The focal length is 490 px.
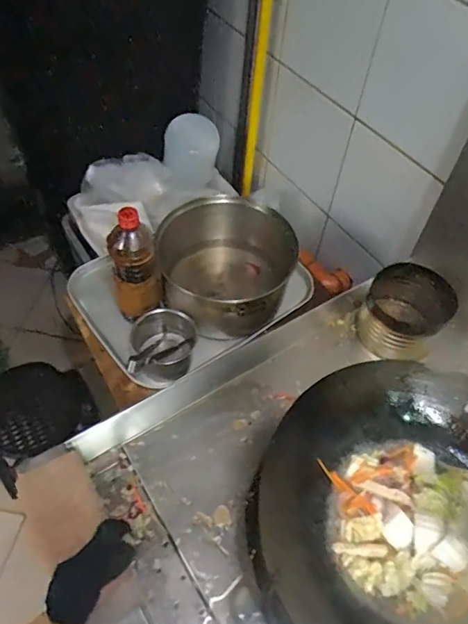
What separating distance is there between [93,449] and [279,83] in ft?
3.44

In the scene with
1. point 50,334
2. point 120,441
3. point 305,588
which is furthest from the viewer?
point 50,334

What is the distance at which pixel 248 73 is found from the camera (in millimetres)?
1419

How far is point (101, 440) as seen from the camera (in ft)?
2.61

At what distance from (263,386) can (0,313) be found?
1307 millimetres

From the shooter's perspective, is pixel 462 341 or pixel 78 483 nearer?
pixel 462 341

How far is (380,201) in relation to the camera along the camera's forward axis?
134.4cm

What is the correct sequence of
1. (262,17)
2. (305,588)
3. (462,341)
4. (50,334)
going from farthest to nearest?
(50,334), (262,17), (462,341), (305,588)

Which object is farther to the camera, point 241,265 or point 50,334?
point 50,334

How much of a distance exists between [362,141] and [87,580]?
44.47 inches

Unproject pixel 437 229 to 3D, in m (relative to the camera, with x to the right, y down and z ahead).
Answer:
(0.401, -0.162, 0.956)

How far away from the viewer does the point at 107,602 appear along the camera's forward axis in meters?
0.64

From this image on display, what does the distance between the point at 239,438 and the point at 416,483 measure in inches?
11.04

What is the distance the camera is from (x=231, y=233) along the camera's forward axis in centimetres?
102.9

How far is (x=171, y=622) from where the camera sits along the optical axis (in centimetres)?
66.2

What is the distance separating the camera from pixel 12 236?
182.3cm

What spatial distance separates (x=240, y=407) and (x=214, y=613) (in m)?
0.31

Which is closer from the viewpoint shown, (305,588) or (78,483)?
(305,588)

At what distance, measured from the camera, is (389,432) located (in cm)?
73.9

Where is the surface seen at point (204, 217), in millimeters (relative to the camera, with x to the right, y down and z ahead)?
(-61, -194, 997)

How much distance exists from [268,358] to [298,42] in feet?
2.82

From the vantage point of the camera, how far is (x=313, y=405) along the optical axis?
68.1 cm

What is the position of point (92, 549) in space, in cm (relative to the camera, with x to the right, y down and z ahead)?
(-18.8, 31.7, 64.8)
